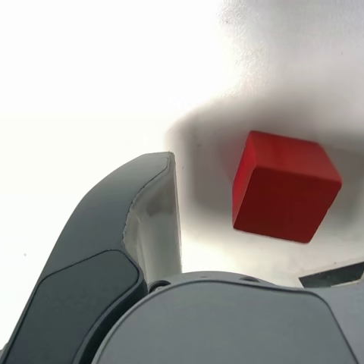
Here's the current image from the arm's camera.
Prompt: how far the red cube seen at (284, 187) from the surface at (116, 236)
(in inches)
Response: Approx. 3.3 in

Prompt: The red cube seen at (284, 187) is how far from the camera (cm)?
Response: Approx. 13.4 cm

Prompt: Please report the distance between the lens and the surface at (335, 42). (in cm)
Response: Approx. 13.3 cm

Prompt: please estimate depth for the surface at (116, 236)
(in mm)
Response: Approx. 78 mm

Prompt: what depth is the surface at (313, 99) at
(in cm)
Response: Approx. 14.8 cm

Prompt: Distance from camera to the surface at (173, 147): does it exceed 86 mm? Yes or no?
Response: Yes

